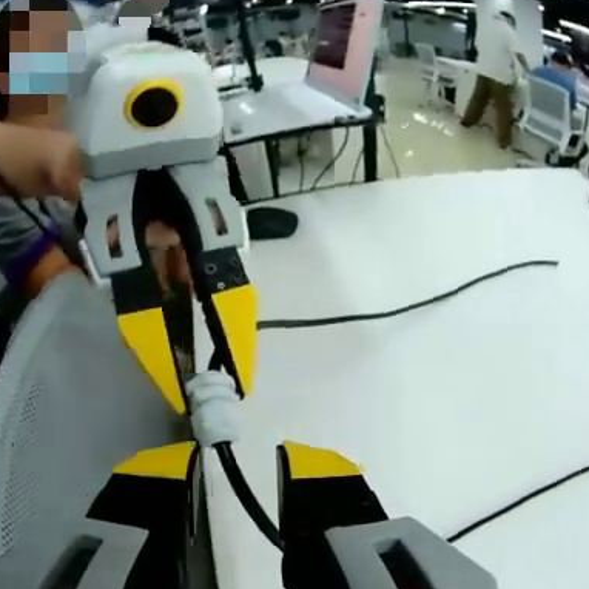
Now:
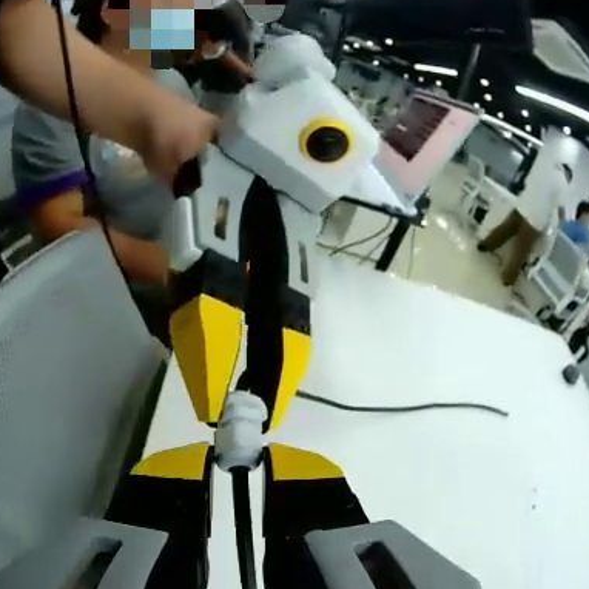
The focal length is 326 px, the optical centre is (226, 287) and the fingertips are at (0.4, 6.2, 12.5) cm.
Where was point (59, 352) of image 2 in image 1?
[82, 394]
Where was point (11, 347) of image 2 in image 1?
[35, 409]
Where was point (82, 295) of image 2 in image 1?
[81, 333]
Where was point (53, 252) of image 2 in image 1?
[37, 308]
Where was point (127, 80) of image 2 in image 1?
[23, 138]
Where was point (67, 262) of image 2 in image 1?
[53, 313]
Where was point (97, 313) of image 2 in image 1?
[104, 343]
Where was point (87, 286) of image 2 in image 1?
[81, 324]
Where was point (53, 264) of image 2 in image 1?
[42, 319]
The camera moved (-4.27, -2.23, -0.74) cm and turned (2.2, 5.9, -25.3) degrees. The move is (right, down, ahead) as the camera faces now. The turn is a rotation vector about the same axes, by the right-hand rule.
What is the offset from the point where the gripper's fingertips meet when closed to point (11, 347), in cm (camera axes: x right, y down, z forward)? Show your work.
In image 1: (35, 409)
Lens distortion: too large to triangulate
Depth ≈ 21.0 cm
Right of the camera ≈ -16.7 cm
Down from the camera ≈ 4.7 cm
Offset = (right, down, depth) - fingertips = (-16.7, 4.7, 21.0) - (0.4, 6.2, 12.5) = (-17.1, -1.5, 8.5) cm
Between the fingers? no
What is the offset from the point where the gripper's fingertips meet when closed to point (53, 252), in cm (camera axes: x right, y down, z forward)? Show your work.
In image 1: (37, 308)
Lens distortion: too large to triangulate
Depth ≈ 24.7 cm
Right of the camera ≈ -14.6 cm
Down from the camera ≈ -3.0 cm
Offset = (right, down, depth) - fingertips = (-14.6, -3.0, 24.7) - (0.4, 6.2, 12.5) = (-15.0, -9.2, 12.2) cm
Between the fingers? no
